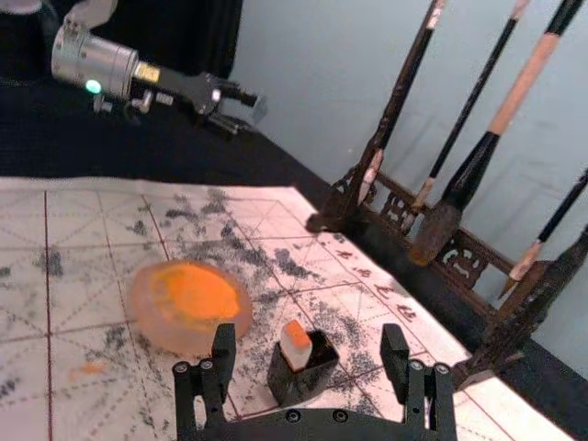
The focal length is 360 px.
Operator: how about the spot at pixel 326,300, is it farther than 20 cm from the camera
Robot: Yes.
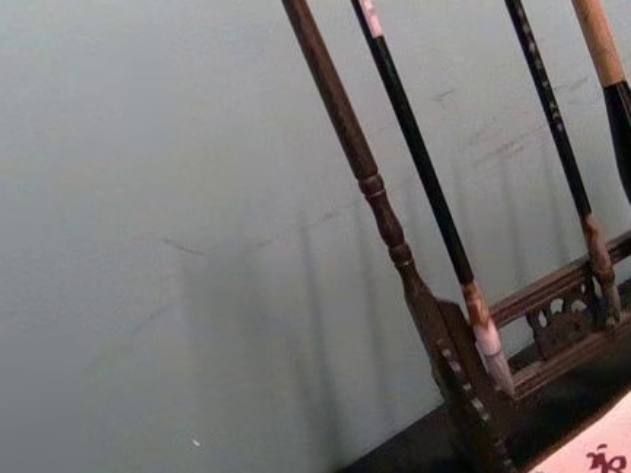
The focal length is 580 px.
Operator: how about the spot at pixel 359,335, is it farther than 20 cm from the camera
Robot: Yes.
